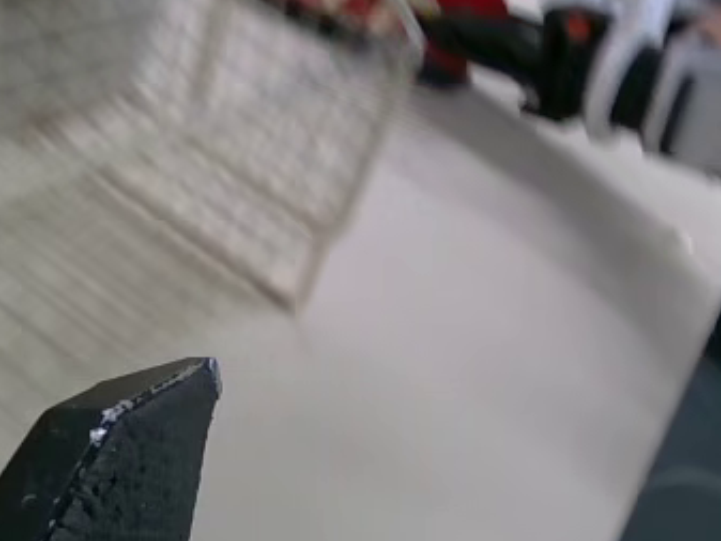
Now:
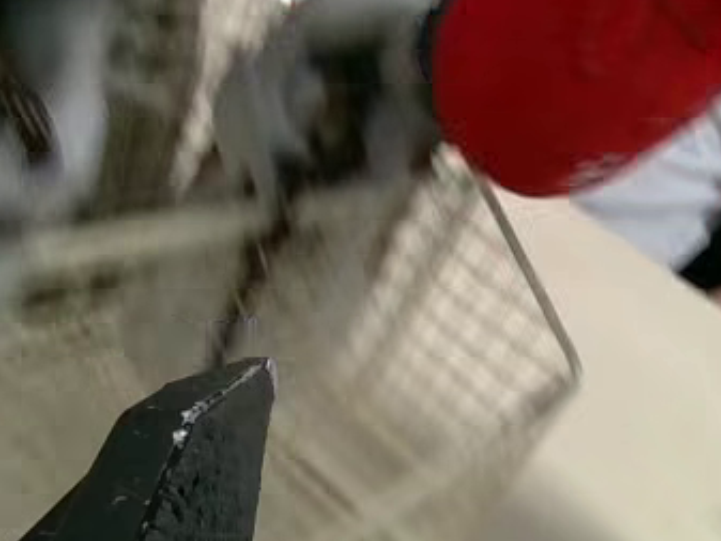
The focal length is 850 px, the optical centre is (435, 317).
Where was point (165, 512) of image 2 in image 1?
on the gripper
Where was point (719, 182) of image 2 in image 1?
out of view
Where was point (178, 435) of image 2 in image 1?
on the gripper
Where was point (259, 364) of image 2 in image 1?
on the gripper
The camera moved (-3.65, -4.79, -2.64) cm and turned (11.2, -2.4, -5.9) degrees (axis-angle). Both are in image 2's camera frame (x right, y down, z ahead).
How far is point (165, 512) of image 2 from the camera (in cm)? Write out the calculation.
In image 1: it moves with the camera, so can't triangulate
Depth ≈ 6.7 cm
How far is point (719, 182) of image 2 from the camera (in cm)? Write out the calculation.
In image 1: out of view, so can't triangulate
Depth ≈ 109.8 cm
